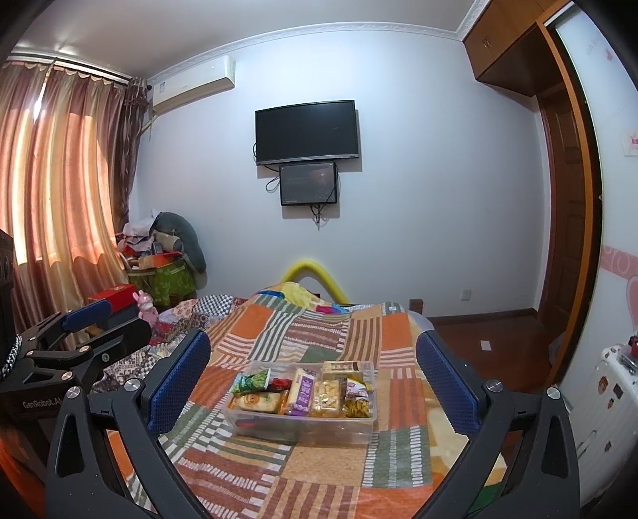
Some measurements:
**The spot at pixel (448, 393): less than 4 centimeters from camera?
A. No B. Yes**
A.

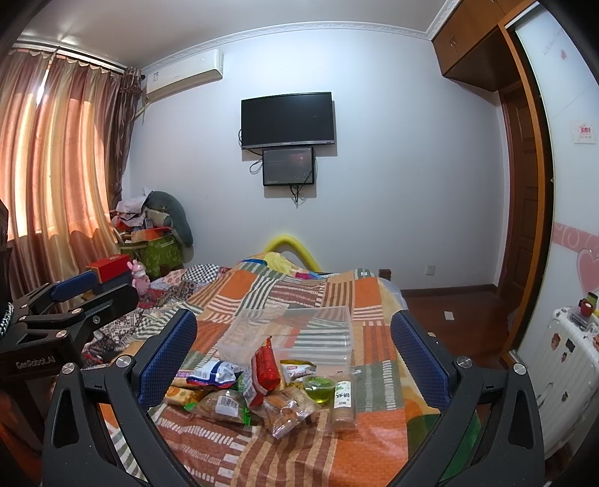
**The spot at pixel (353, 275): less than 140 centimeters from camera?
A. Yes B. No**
A.

